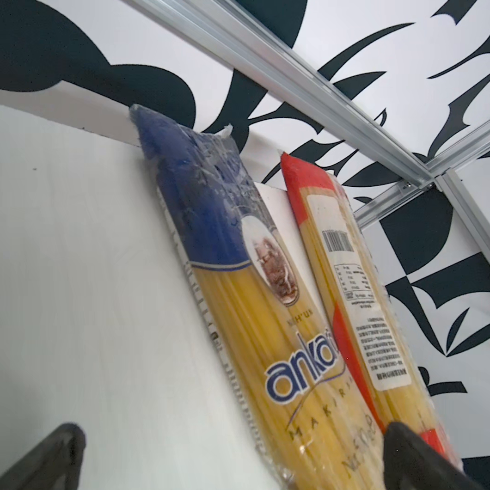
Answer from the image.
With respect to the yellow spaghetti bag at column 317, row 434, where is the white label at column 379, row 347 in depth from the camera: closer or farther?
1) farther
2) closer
1)
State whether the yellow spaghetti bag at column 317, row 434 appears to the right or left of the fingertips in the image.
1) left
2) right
2)
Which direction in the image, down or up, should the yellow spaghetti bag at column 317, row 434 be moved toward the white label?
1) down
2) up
2)
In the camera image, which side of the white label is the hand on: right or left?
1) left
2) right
1)
